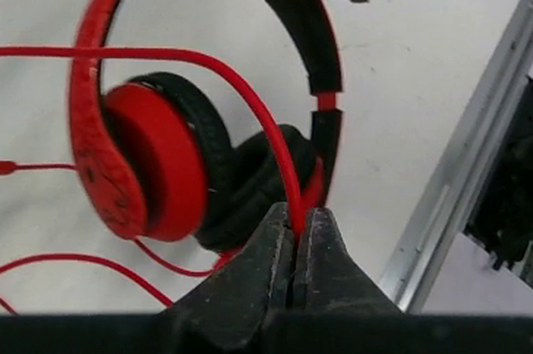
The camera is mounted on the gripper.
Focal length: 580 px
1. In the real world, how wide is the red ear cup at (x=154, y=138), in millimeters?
About 33 mm, judging by the image.
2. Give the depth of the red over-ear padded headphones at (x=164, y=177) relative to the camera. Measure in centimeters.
Looks like 27.6 cm.
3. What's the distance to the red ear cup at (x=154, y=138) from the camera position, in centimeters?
I'd say 27.5 cm.
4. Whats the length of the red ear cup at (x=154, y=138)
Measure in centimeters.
I'd guess 8.1 cm.
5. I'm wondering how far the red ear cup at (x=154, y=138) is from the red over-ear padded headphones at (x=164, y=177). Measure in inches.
Close to 0.8 in.
